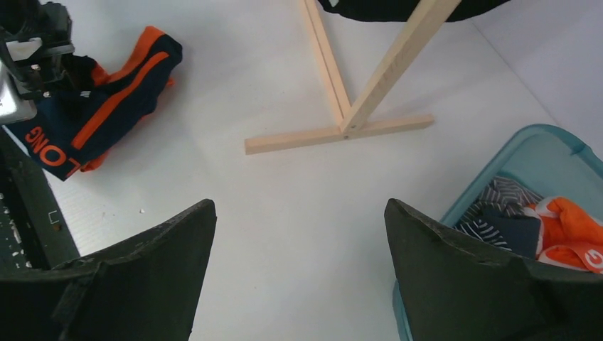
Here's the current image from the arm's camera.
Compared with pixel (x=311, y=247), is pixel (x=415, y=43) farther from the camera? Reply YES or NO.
NO
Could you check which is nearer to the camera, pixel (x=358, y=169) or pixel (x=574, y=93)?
I'd say pixel (x=358, y=169).
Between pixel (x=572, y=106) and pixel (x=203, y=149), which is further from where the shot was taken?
Pixel (x=572, y=106), it's more distant.
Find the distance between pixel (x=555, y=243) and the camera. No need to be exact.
Maybe 14 inches.
